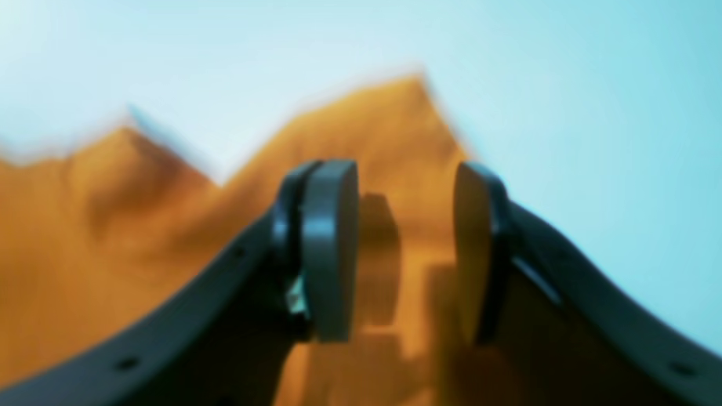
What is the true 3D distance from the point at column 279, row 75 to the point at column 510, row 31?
9.7 centimetres
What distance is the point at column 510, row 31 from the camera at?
17.6 centimetres
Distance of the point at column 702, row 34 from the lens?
18.2 centimetres
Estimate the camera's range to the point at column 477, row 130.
17.2 centimetres
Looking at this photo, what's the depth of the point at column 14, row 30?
16.3 centimetres
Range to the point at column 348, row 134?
16.9 centimetres
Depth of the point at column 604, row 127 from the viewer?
17.5 centimetres
